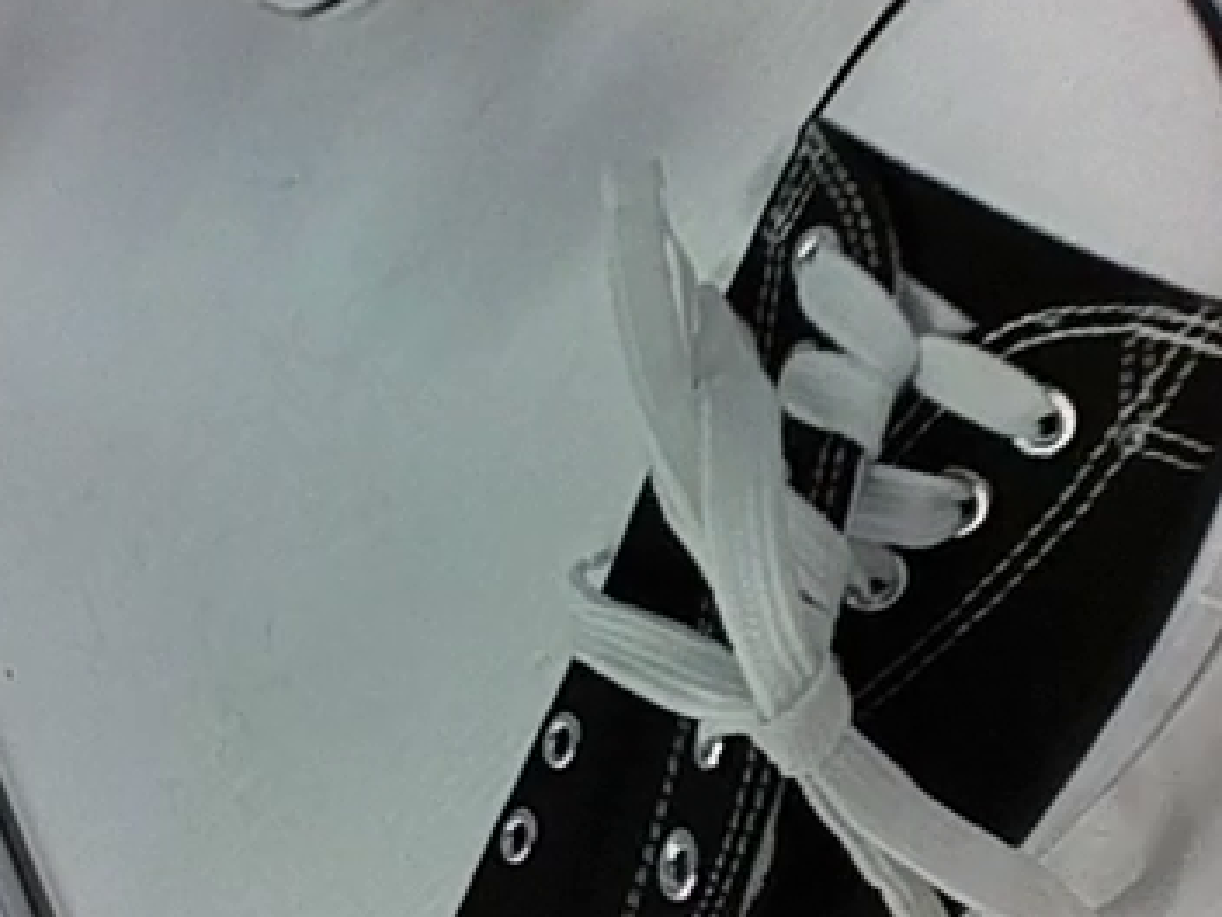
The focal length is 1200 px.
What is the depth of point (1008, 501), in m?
0.148
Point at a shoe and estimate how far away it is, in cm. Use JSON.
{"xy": [984, 425], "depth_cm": 14.6}
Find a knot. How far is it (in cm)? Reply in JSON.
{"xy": [807, 731], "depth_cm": 12.8}
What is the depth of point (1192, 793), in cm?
15.5
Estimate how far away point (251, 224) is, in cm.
31.4
